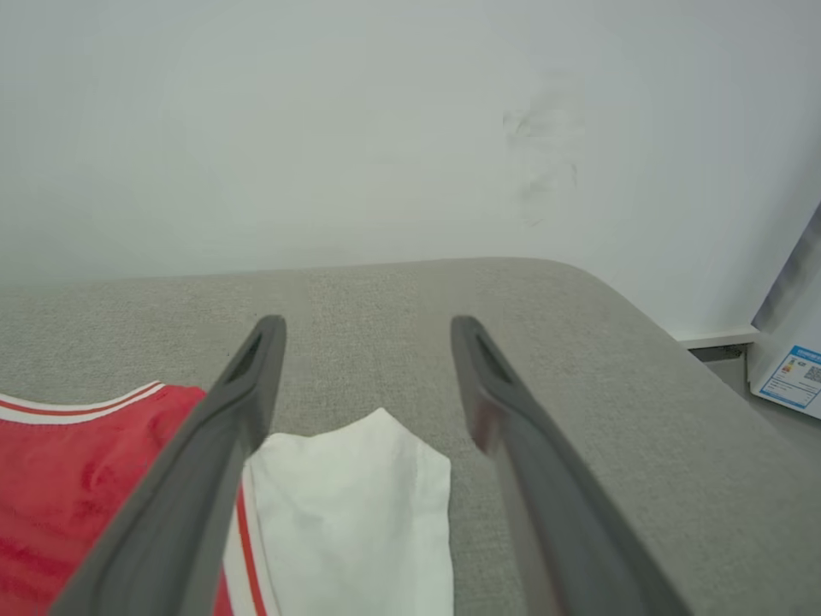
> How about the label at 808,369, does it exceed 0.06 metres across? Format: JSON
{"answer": true}
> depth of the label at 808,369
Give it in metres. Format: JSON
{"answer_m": 0.66}
